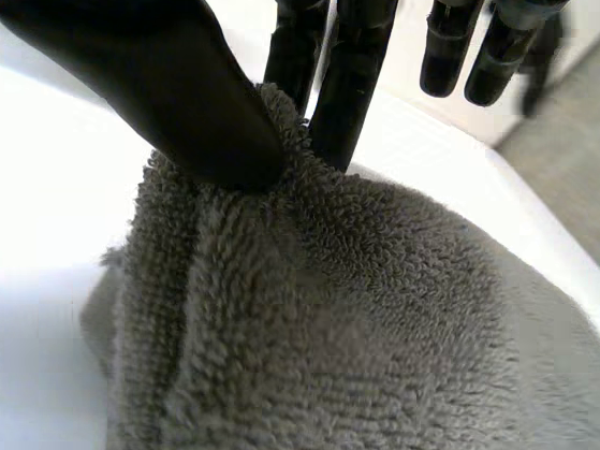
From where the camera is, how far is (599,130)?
0.706m

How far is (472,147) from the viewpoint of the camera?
2.398 feet

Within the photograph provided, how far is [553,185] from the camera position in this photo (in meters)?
0.752

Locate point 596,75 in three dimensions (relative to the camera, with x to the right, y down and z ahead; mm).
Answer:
(534, -269, 736)

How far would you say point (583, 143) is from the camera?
725mm

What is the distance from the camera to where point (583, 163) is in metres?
0.715

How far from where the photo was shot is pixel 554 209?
29.05 inches

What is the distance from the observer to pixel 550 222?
0.675 metres

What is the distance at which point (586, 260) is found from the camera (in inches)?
25.03

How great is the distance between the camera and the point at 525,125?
83.4cm

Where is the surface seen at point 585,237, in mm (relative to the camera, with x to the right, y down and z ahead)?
(470, 21, 680)

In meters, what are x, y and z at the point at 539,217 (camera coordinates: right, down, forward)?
(0.377, -0.012, 0.654)
